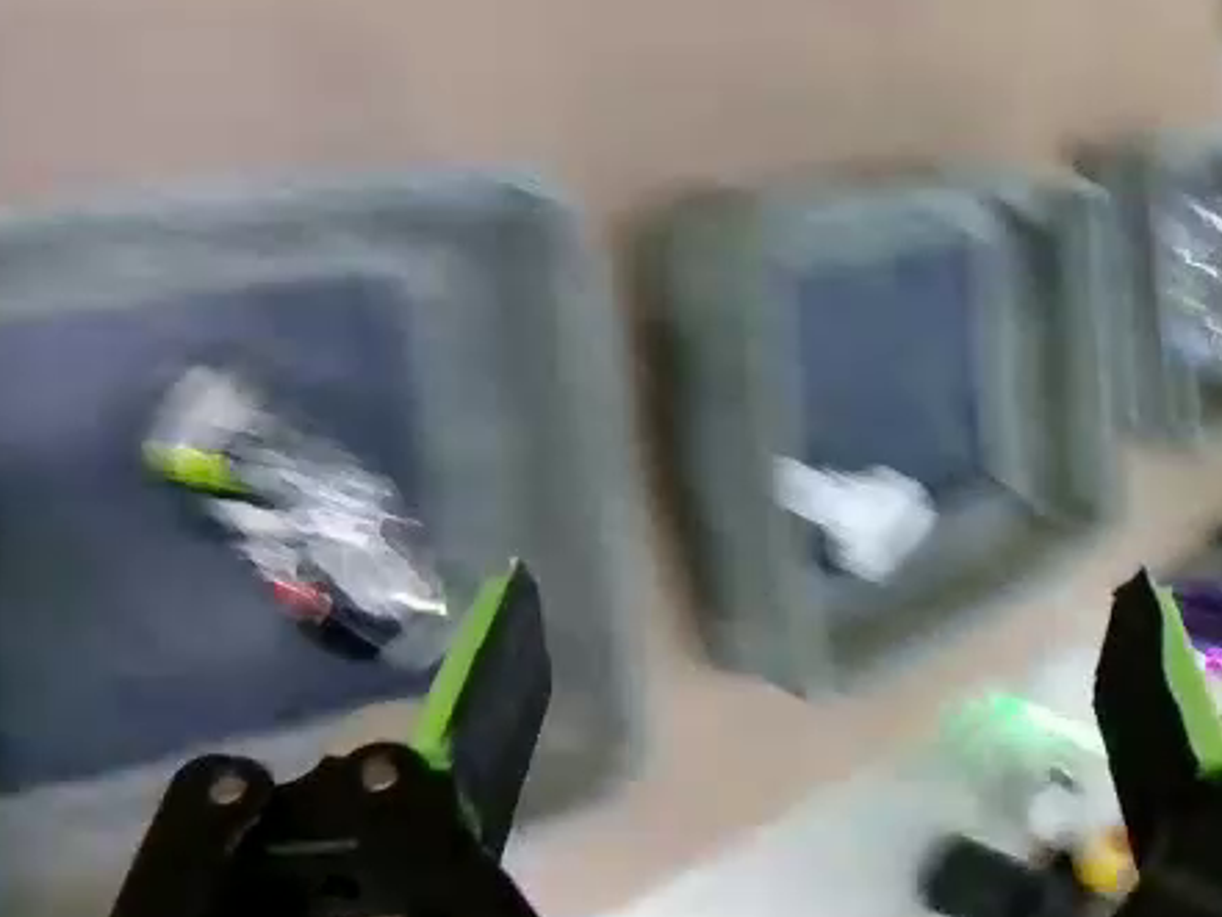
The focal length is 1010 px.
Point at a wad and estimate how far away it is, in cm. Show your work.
Position in the image: (852, 508)
Edges: (847, 572), (856, 472)
Size in pixels = sqrt((856 - 847)**2 + (572 - 472)**2) = 100 px
Real size ~ 6.1 cm
Distance from the camera = focal length * real size / size in pixels = 1010 * 6.1 / 100 = 61.6 cm
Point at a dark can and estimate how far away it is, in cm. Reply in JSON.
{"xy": [295, 508], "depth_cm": 34.9}
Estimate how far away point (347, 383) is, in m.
0.37
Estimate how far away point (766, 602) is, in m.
0.49
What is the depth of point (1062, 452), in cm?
68.5
